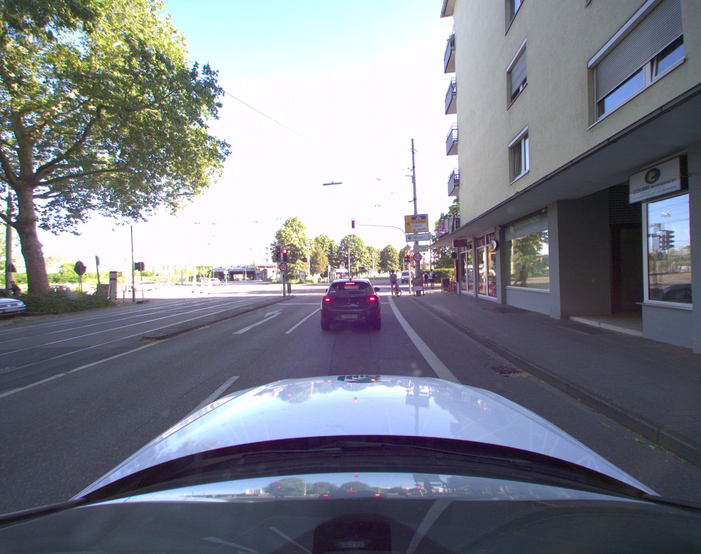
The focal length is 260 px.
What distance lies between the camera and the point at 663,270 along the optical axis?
4.63m

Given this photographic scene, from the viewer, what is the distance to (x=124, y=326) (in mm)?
8481

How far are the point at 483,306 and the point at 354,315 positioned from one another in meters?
5.82

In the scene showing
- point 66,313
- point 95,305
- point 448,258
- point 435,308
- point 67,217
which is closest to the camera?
point 435,308

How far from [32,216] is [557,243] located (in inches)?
970

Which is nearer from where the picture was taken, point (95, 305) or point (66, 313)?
point (66, 313)

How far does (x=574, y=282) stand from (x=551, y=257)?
33.1 inches

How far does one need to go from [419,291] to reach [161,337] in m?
18.9

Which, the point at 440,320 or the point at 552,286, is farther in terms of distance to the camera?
the point at 440,320

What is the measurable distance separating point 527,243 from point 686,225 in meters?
5.97

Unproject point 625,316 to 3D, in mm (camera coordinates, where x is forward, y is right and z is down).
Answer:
(6467, 6654, 1000)

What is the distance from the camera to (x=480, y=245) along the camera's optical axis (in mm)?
12933

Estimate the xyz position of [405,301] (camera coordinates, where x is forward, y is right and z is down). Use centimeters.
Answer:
(1488, 286, 144)

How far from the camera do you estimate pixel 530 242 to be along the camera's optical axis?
971 cm

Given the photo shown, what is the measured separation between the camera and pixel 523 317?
7457 millimetres

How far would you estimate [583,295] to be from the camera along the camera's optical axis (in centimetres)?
698

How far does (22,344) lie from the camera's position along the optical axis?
6.41 meters

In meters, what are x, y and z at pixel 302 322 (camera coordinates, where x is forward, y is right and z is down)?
(8.56, -1.72, 1.52)

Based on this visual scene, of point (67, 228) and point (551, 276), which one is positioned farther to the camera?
point (67, 228)

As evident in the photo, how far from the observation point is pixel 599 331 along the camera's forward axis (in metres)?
5.54

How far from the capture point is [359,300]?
7.08 m

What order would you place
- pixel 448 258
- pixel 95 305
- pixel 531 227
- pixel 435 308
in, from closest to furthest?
1. pixel 531 227
2. pixel 435 308
3. pixel 95 305
4. pixel 448 258

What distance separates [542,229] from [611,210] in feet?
5.16
